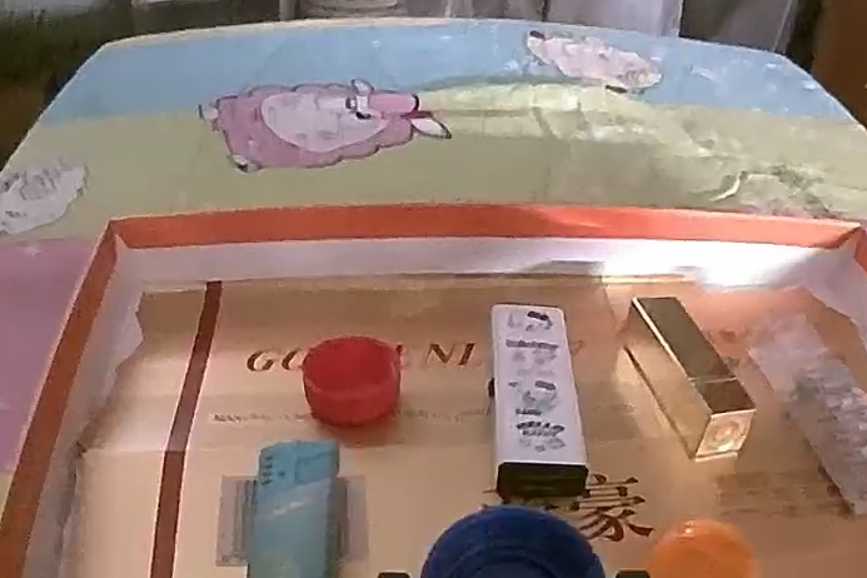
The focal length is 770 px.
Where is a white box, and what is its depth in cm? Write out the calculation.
Position in the image: (536, 398)
Opposite edges: (492, 404), (579, 400)
Size in pixels = sqrt((579 - 492)^2 + (404 - 400)^2) = 87 px
Physical size: about 2.6 cm
Depth = focal length * physical size / size in pixels = 770 * 2.6 / 87 = 23.0 cm
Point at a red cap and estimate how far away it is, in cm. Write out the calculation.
Position in the image: (349, 377)
Opposite edges: (303, 384), (400, 384)
Size in pixels = 400 - 303 = 97 px
Physical size: about 2.9 cm
Depth = focal length * physical size / size in pixels = 770 * 2.9 / 97 = 23.0 cm
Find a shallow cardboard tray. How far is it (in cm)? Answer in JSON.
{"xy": [474, 245], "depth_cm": 27.7}
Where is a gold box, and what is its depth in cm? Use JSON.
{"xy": [694, 377], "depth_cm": 23.3}
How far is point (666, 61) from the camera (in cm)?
49.9
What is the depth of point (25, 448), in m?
0.173
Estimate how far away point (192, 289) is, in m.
0.266
